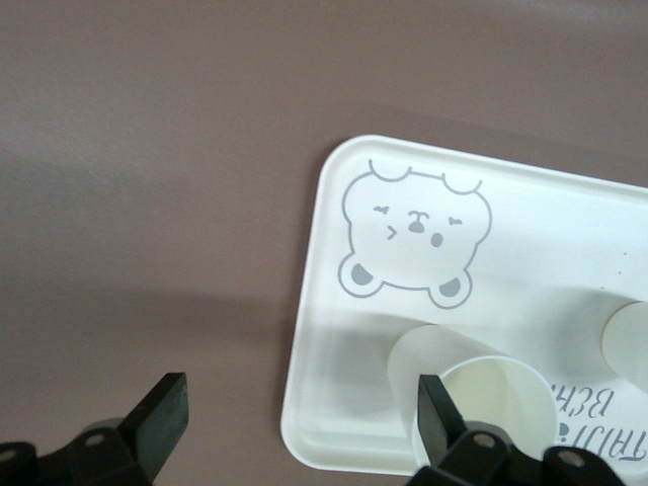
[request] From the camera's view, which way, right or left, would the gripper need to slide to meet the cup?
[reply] right
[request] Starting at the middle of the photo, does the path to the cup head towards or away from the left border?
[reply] away from
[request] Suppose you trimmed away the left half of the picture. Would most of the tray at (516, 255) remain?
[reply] yes
